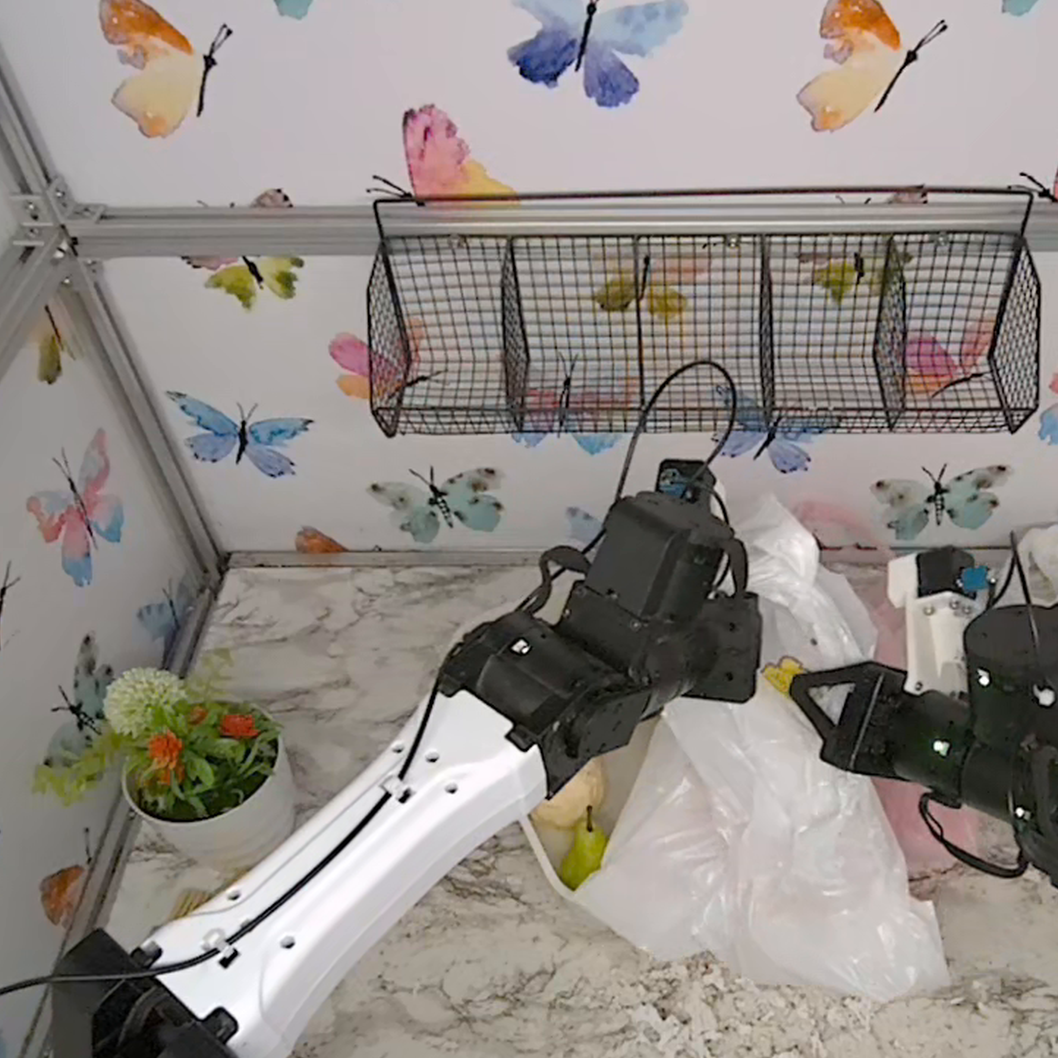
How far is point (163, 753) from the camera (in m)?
0.837
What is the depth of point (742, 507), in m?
0.727
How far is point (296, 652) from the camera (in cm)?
115.3
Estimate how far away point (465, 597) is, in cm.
120.6
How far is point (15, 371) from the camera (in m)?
0.861
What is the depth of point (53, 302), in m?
0.976
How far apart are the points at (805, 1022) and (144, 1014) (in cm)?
55.6
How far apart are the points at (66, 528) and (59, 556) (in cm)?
2.7
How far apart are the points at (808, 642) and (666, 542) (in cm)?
22.0
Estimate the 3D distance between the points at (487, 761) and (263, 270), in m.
0.709
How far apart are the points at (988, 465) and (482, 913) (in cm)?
70.0
